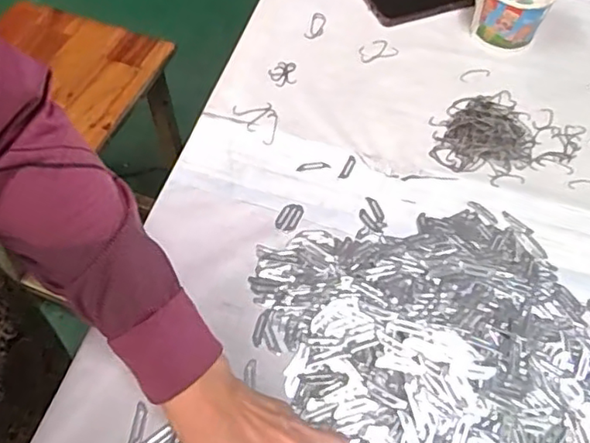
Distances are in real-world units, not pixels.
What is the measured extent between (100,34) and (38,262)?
70.2 cm

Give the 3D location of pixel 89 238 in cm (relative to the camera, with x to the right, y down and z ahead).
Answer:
(-12.0, 1.0, 34.7)

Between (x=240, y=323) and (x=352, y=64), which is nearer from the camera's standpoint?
(x=240, y=323)

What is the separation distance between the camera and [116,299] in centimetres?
34.9

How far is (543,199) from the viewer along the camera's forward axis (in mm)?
626

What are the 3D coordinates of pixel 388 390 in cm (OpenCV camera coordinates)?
(7.6, 13.7, 48.3)

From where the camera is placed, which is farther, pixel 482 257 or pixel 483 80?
pixel 483 80

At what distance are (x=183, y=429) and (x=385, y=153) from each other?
1.255ft

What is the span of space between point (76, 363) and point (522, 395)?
370 millimetres

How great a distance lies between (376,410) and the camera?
479mm

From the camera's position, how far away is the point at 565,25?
796 millimetres

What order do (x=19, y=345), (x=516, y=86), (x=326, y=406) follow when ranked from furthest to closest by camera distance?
(x=516, y=86), (x=19, y=345), (x=326, y=406)

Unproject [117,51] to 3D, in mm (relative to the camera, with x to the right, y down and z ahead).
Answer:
(-285, -273, 949)

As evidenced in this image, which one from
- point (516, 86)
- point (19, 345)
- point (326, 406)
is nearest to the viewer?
point (326, 406)

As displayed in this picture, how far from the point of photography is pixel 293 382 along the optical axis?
1.634 ft

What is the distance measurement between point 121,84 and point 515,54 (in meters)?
0.570

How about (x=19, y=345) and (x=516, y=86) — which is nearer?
(x=19, y=345)

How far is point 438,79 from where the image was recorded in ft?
2.371

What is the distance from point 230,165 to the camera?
2.052ft

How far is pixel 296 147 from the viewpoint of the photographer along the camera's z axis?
0.647 meters

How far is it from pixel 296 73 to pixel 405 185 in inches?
7.82

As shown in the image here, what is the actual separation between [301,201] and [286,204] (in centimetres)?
1.7

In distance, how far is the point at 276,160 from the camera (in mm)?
635
